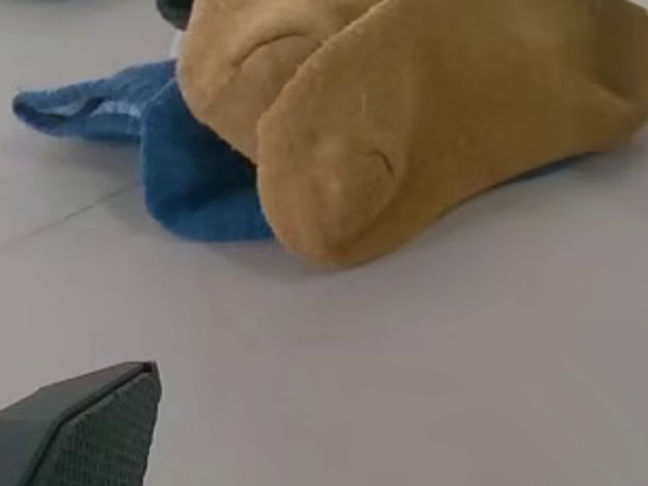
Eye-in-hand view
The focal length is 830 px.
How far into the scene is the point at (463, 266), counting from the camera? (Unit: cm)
26.9
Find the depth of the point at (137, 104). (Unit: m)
0.299
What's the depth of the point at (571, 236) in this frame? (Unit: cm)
27.8
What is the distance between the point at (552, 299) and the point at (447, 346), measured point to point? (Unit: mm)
39
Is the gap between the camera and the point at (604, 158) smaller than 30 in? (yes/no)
yes
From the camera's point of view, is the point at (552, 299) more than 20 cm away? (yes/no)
yes
